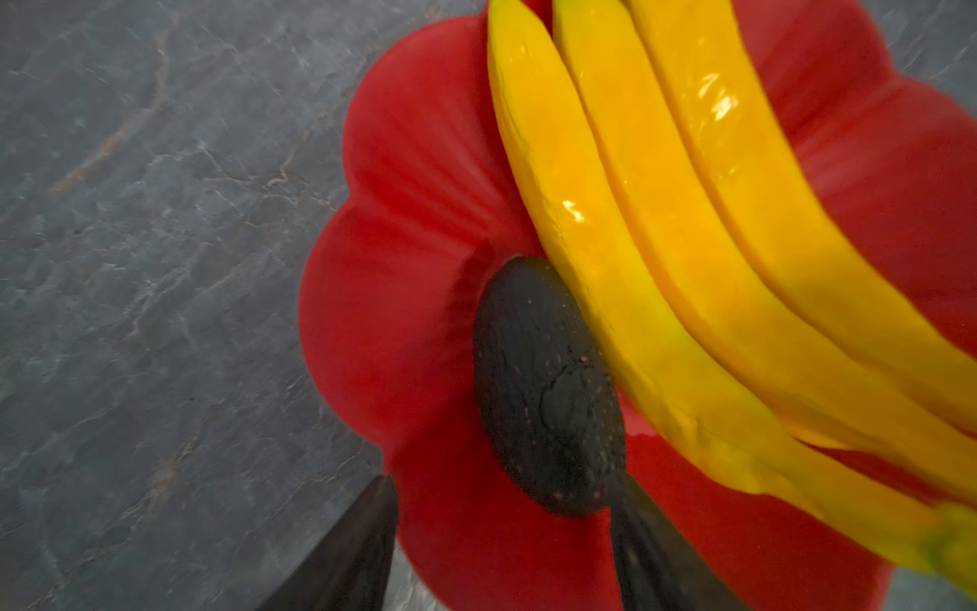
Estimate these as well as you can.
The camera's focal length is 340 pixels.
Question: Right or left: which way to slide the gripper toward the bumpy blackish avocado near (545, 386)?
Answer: Right

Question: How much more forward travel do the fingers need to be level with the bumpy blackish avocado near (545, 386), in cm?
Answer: Approx. 2.9cm

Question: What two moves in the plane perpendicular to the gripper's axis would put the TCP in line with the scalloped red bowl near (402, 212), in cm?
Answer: Left by 3.6cm; up by 5.3cm

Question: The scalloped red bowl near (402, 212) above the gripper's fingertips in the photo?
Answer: Yes

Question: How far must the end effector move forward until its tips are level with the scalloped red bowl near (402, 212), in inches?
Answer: Approx. 3.4in

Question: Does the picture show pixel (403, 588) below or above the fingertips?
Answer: Below

